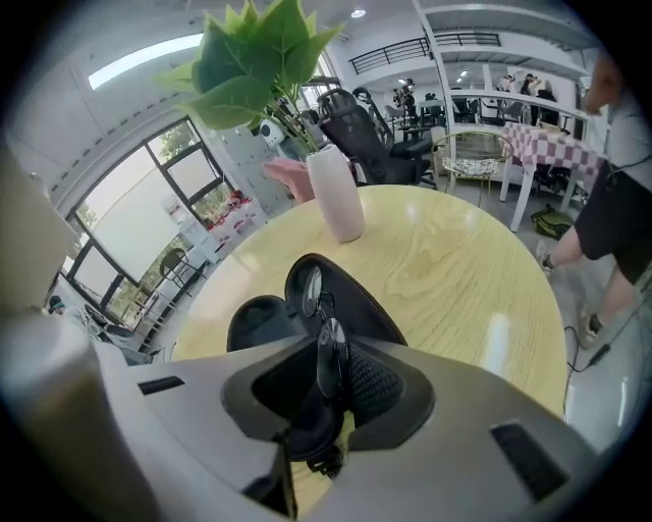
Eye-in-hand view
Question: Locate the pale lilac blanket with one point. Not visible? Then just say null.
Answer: null

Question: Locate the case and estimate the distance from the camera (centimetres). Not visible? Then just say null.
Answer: (x=358, y=305), 12.0cm

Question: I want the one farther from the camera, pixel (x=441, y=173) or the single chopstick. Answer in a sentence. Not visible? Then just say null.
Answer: null

